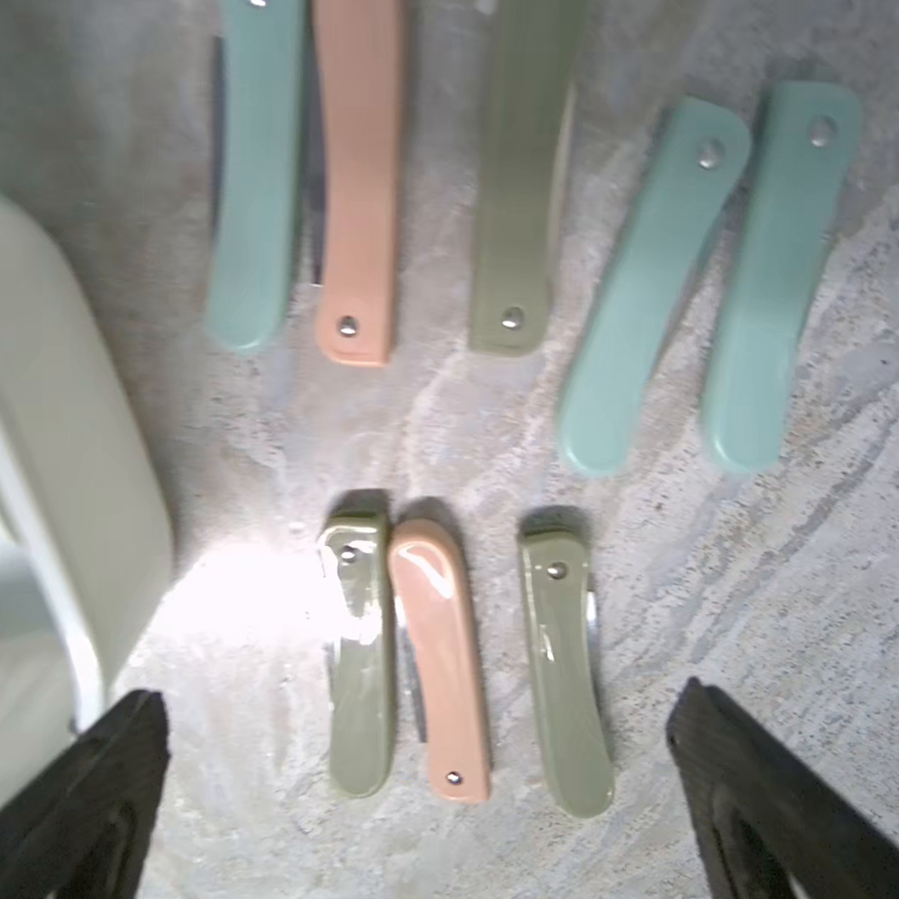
distance camera the teal fruit knife located at [665, 244]
1: 6.0 inches
2: 2.8 inches
3: 1.3 inches
1
What width must the gripper clear to close on the teal fruit knife located at [665, 244]?
1: 2.0 inches
2: 0.9 inches
2
